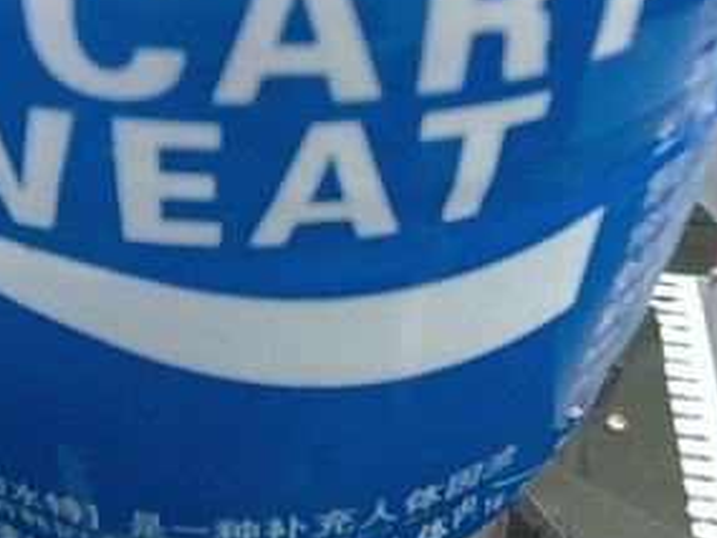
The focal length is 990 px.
Query: How far into the scene is the point at column 400, row 473, counting from the camera? Give it in meters. A rough figure will do. Leave out the unit.
Result: 0.07
Query: the depth at the point at column 430, row 362? Give it in meters. A rough figure will do. Leave out the unit.
Result: 0.06
Query: Is the gap between the camera and the point at column 349, row 455 smaller than 0.1 m? Yes or no?
Result: Yes
Query: Checking: how far is the point at column 236, row 440 from my camera right now? Give it in meters. A rough figure will do. Leave out the unit.
Result: 0.06
Query: What is the depth value of the point at column 97, row 491? Give it in meters. A rough figure will do. Leave out the unit.
Result: 0.07
